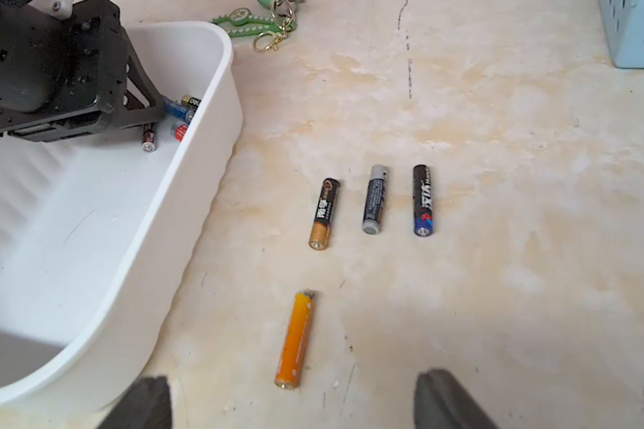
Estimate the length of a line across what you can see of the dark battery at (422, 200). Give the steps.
Physical span ≈ 4.3 cm
Opposite edges: (421, 164), (424, 235)
Span in pixels = sqrt((424 - 421)^2 + (235 - 164)^2) = 71 px
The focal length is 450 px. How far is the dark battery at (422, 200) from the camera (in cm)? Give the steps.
Distance from the camera = focal length * physical span / span in pixels = 450 * 4.3 / 71 = 27.3 cm
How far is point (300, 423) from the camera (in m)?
0.204
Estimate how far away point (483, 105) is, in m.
0.304
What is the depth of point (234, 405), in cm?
21.6
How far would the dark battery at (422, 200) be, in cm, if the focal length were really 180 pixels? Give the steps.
Distance from the camera = focal length * physical span / span in pixels = 180 * 4.3 / 71 = 10.9 cm
